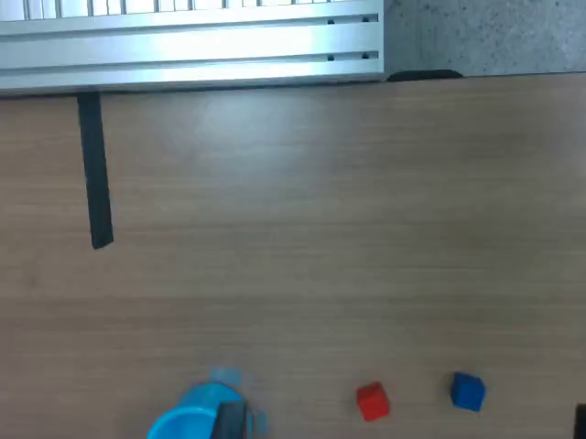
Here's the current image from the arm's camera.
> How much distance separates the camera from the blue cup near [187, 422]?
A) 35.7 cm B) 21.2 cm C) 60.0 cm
C) 60.0 cm
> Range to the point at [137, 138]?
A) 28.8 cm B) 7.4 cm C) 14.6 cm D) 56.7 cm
D) 56.7 cm
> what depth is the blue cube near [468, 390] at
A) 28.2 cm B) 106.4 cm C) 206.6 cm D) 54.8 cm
D) 54.8 cm
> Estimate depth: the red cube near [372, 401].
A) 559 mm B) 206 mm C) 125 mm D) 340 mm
A) 559 mm
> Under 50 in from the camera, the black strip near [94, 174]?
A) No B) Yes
B) Yes
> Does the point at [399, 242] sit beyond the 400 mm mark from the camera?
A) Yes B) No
A) Yes
